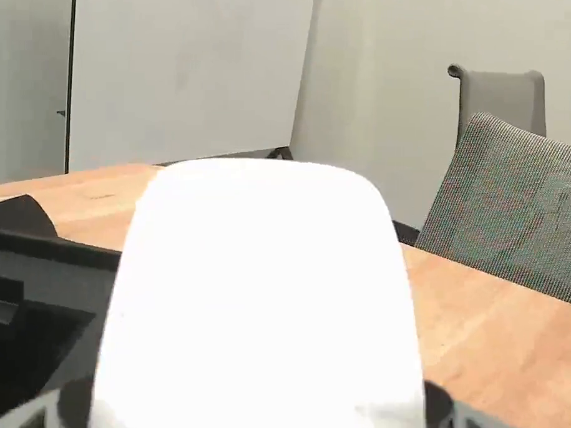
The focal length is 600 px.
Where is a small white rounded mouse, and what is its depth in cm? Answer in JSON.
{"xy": [256, 426], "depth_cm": 9.6}
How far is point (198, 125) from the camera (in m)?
2.42
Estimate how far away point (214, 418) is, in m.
0.10
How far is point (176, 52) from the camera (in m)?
2.21
